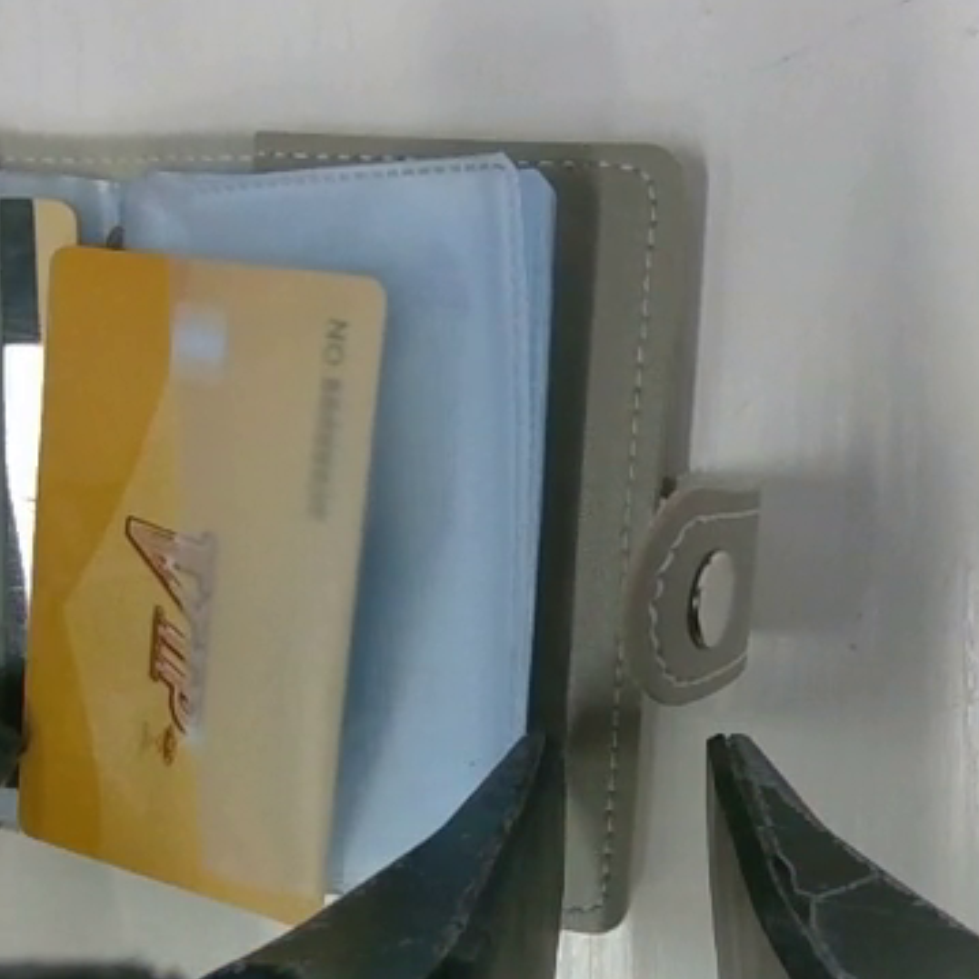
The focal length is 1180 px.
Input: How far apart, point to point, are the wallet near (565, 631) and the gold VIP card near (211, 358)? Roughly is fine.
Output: ~6cm
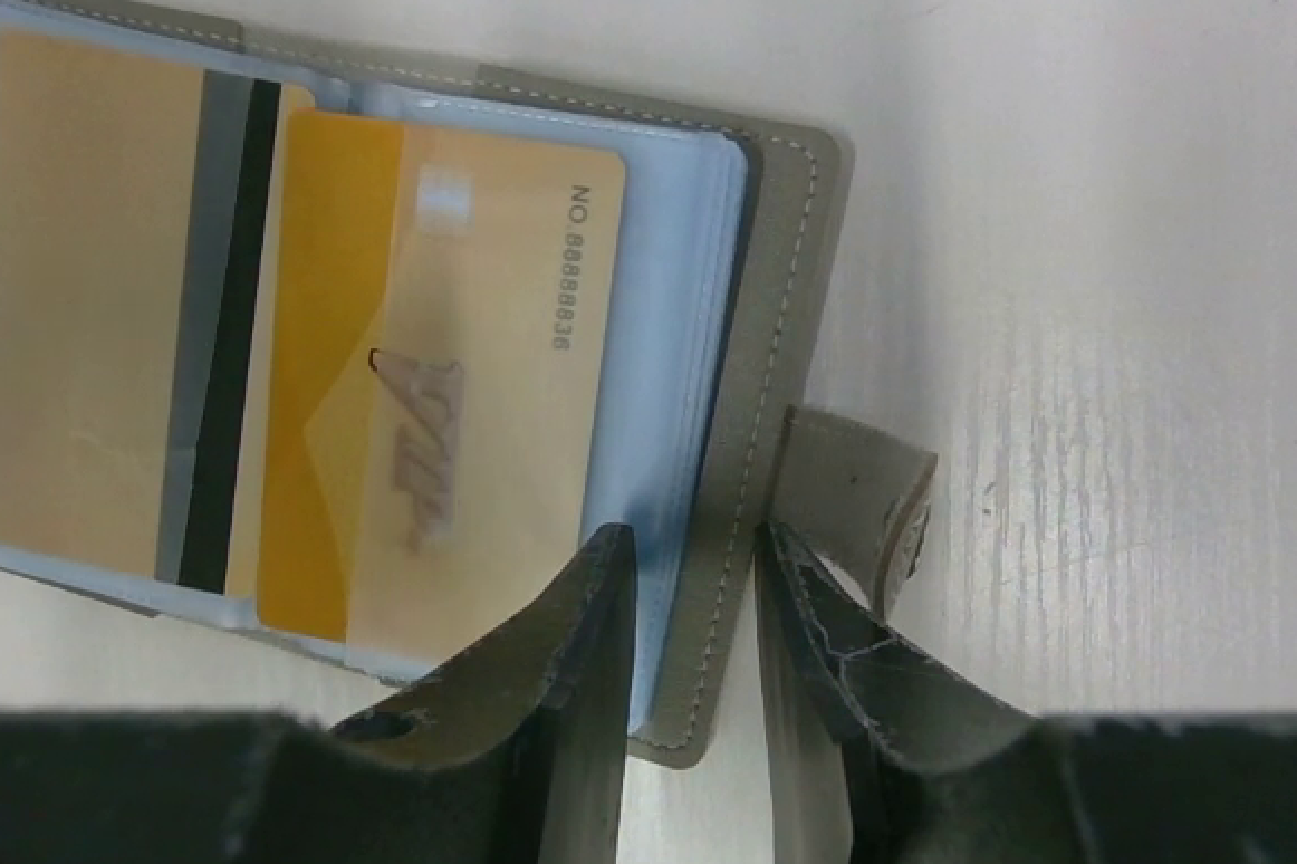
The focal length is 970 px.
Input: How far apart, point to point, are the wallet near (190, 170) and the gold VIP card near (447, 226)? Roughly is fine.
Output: ~4cm
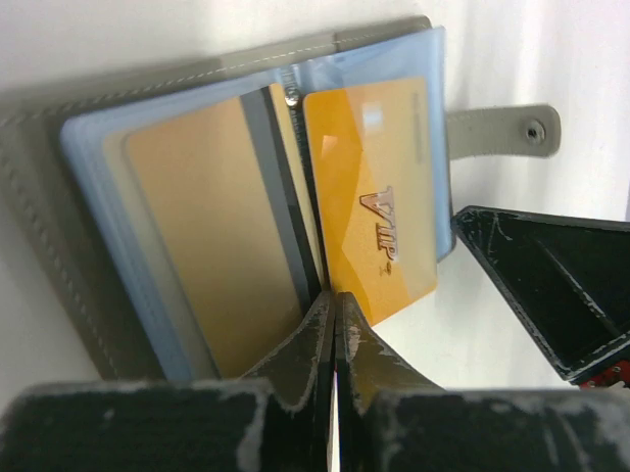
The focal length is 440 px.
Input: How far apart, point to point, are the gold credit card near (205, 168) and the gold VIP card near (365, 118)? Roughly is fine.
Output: ~6cm
